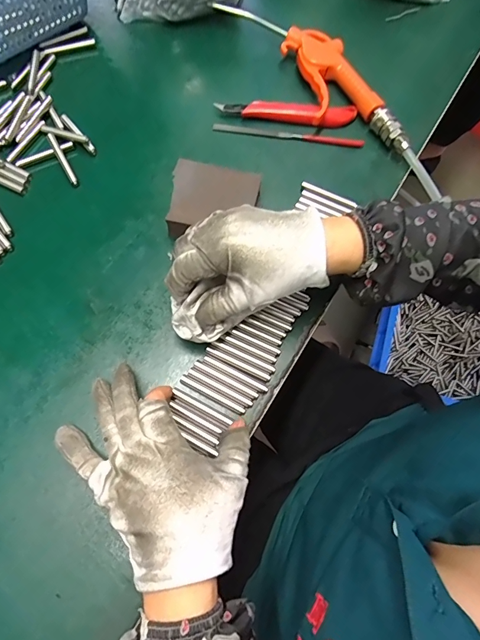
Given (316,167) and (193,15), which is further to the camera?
(193,15)

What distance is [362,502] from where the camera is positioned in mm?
262

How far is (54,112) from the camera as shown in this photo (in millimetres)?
392

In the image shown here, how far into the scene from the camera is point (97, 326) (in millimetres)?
324

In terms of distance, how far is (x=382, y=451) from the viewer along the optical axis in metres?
0.321

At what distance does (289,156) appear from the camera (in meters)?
0.387

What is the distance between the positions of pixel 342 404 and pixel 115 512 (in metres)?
0.261

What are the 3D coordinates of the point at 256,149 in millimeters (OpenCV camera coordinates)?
(18, -177, 390)

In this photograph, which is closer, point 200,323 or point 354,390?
point 200,323

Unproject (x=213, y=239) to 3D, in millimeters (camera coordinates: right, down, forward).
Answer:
(-18, -56, 258)

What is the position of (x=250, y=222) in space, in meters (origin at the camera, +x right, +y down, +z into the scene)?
(0.007, -0.068, 0.259)

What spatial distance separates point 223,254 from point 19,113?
0.304 m

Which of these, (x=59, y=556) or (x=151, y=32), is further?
(x=151, y=32)

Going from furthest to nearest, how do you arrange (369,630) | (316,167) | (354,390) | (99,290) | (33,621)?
1. (354,390)
2. (316,167)
3. (99,290)
4. (33,621)
5. (369,630)

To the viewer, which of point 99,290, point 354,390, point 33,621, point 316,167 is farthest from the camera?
point 354,390

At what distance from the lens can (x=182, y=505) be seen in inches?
9.31

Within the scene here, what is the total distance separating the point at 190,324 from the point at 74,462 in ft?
0.435

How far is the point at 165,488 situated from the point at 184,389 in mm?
84

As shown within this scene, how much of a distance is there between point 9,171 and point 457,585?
0.470m

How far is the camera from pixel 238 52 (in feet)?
1.482

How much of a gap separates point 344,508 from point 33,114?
469 millimetres

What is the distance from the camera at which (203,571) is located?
0.224 meters

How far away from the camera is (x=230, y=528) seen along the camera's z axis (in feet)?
0.794
